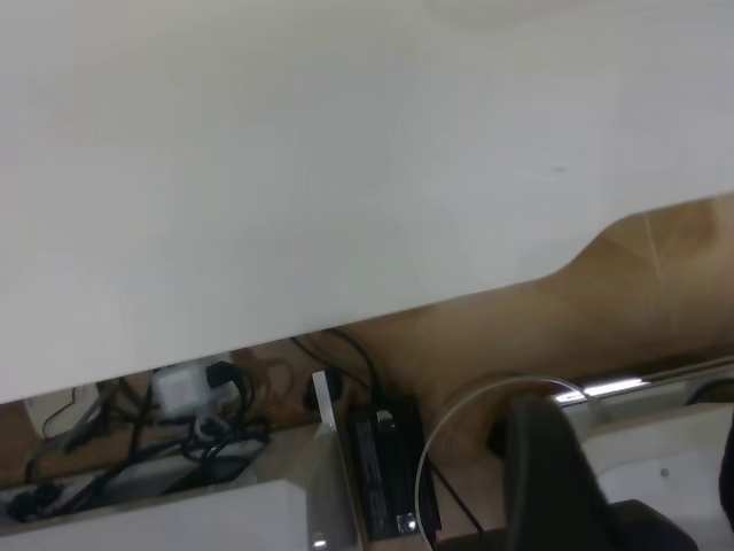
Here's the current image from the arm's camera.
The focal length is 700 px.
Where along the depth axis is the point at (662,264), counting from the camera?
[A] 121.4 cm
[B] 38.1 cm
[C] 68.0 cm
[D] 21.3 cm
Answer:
A
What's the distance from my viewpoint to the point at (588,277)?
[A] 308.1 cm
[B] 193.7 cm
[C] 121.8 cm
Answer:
C
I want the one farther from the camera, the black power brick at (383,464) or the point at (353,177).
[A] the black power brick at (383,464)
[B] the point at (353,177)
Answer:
A
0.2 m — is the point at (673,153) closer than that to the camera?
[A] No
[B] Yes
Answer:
A
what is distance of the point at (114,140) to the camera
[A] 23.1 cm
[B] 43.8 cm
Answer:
B
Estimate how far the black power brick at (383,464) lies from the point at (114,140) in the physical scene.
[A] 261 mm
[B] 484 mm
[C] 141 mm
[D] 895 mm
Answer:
D
